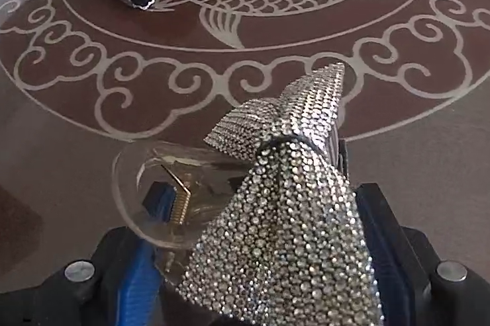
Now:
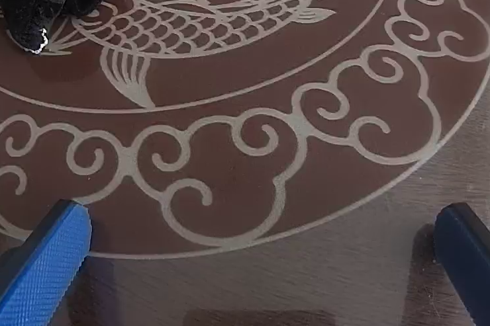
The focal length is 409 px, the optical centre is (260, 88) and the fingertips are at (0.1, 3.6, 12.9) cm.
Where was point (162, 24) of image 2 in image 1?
out of view
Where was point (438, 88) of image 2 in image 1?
[471, 48]
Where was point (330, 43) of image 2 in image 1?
[385, 12]
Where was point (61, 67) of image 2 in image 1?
[164, 20]
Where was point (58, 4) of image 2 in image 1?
out of view
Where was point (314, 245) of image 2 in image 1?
[366, 150]
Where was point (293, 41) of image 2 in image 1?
[355, 8]
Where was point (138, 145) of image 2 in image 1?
[229, 73]
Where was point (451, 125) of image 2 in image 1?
[480, 75]
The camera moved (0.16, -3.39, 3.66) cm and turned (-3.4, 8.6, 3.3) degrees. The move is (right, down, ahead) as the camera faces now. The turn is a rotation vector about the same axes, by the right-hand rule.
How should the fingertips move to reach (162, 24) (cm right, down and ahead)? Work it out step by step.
Same point in image 1: out of view, so can't triangulate
Depth ≈ 16.4 cm
Right of the camera ≈ -4.0 cm
Down from the camera ≈ -2.7 cm
Offset = (right, down, depth) - fingertips = (-4.0, -2.7, 16.4) - (0.1, 3.6, 12.9) = (-4.1, -6.3, 3.5) cm
Would closing now pinch that exact spot? no
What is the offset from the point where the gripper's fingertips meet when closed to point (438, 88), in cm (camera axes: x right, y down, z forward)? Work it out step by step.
Same point in image 1: (471, 48)
Lens distortion: too large to triangulate
Depth ≈ 14.5 cm
Right of the camera ≈ 6.8 cm
Down from the camera ≈ 0.0 cm
Offset = (right, down, depth) - fingertips = (6.8, 0.0, 14.5) - (0.1, 3.6, 12.9) = (6.7, -3.6, 1.6) cm
Would closing now pinch that exact spot? no
